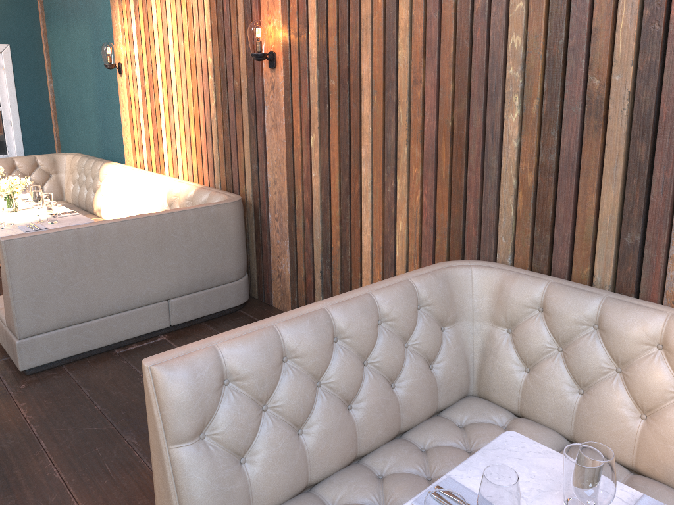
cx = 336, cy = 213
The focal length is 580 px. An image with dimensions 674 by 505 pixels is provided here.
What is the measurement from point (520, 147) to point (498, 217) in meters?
0.36

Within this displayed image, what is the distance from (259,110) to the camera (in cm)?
421

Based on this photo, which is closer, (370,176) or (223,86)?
(370,176)

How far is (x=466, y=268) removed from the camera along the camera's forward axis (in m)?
2.72

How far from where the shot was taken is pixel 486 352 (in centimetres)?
262

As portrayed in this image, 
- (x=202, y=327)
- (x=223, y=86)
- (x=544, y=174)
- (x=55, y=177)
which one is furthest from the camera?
(x=55, y=177)

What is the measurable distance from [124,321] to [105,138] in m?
3.67

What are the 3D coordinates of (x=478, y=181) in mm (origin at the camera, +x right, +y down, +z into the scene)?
(697, -155, 2861)

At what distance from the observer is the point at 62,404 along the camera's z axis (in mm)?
3179

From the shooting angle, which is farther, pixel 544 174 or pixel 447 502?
pixel 544 174

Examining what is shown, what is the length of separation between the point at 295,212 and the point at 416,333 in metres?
1.81

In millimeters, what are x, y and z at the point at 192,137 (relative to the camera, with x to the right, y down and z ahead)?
(-1254, -656, 5056)

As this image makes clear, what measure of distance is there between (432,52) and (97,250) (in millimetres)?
2333

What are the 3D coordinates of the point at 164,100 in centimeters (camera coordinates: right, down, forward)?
(-158, -104, 535)

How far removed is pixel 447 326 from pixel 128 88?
15.1 feet

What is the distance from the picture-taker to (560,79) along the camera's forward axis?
97.0 inches

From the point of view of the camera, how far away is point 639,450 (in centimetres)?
213

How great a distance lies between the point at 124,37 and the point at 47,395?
3797mm

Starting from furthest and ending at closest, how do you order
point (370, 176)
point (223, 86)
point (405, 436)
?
point (223, 86) > point (370, 176) > point (405, 436)

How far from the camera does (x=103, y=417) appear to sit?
3057mm

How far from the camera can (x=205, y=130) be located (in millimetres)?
4868

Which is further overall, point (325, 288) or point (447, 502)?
point (325, 288)

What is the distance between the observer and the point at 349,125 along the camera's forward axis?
3522 mm
